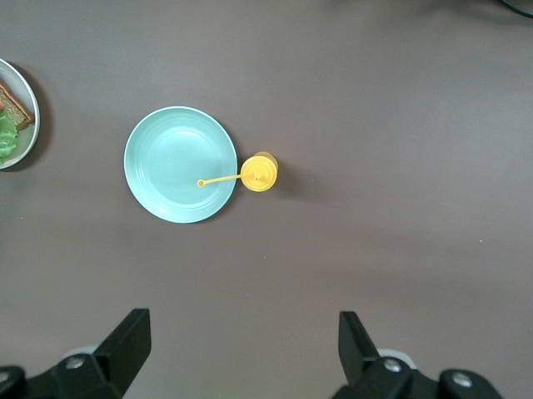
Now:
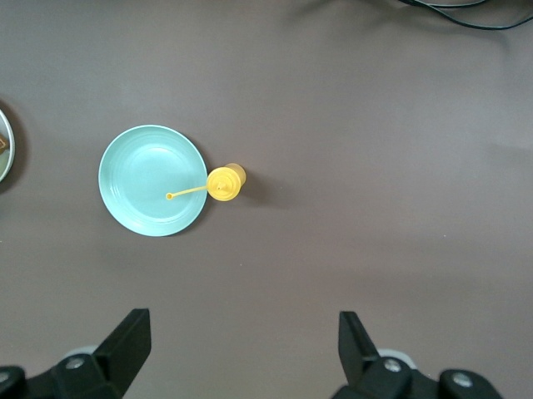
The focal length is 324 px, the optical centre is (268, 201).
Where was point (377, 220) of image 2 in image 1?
[411, 220]
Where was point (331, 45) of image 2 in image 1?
[378, 31]
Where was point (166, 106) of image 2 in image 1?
[197, 88]
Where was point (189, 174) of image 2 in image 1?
[217, 161]
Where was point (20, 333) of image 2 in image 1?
[37, 311]
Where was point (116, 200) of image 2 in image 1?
[140, 183]
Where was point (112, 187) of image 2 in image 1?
[137, 169]
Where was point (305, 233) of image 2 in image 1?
[333, 229]
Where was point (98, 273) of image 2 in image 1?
[118, 256]
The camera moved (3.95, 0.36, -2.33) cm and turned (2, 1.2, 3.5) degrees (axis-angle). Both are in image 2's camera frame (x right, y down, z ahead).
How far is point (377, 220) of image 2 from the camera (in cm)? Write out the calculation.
In image 1: (411, 220)
Lens distortion: small
Corrected for the turn = (411, 220) rotated by (-2, -1.2, -3.5) degrees = (404, 223)
Shift in x = 404 − 377 = 27 px
Pixels from centre = 404 − 268 = 136 px
Depth = (focal length × move right − pixels from centre × move ahead) ÷ shift = (324 × 3.95 − 136 × (-2.33)) ÷ 27 = (1279.8 − (-316.88)) ÷ 27 = 1596.68 ÷ 27 = 59.1 cm
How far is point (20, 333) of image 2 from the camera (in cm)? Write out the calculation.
In image 1: (37, 311)
Lens distortion: small
Corrected for the turn = (37, 311) rotated by (-2, -1.2, -3.5) degrees = (31, 340)
Shift in x = 31 − 20 = 11 px
Pixels from centre = 31 − 268 = -237 px
Depth = (focal length × move right − pixels from centre × move ahead) ÷ shift = (324 × 3.95 − (-237) × (-2.33)) ÷ 11 = (1279.8 − 552.21) ÷ 11 = 727.59 ÷ 11 = 66.1 cm
